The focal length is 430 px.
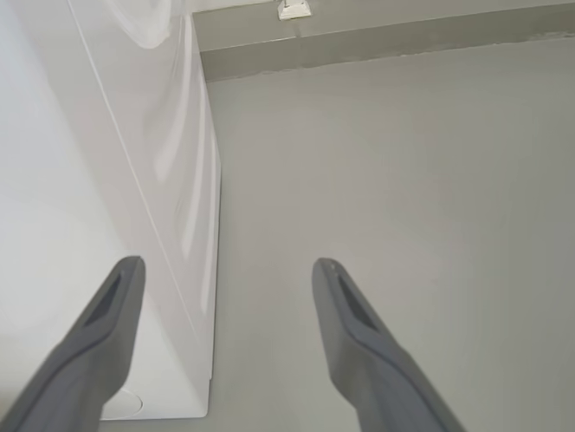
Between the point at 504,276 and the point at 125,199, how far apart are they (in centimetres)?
46.1

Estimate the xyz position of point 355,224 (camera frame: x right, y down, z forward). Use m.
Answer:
(0.091, 0.012, 0.605)

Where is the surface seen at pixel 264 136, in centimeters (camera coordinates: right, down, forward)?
(-4.1, -14.1, 75.9)

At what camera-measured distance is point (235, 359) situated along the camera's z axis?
466mm

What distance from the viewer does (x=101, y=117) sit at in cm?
19.6

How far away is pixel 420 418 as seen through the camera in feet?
0.220

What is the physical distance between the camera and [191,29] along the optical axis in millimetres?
490

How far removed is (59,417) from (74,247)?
0.175m

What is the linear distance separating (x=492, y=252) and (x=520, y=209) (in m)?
0.091

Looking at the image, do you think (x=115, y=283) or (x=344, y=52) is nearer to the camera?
(x=115, y=283)

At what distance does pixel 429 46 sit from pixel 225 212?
2.008 ft

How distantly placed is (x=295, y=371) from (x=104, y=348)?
0.411 meters

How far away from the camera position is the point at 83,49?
18.0cm

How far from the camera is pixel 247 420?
42.1 cm

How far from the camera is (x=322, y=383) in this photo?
0.445m

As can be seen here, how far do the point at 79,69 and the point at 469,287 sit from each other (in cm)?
48.0

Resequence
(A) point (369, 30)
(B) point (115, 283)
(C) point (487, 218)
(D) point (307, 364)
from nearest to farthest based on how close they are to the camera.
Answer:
(B) point (115, 283) → (D) point (307, 364) → (C) point (487, 218) → (A) point (369, 30)

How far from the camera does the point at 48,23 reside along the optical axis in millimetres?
150

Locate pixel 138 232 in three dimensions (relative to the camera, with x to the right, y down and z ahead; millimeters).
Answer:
(-88, 10, 241)

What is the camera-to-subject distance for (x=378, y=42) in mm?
910

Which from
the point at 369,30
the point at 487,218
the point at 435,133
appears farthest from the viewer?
the point at 369,30

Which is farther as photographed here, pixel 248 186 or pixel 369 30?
pixel 369 30

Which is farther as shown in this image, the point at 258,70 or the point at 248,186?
the point at 258,70
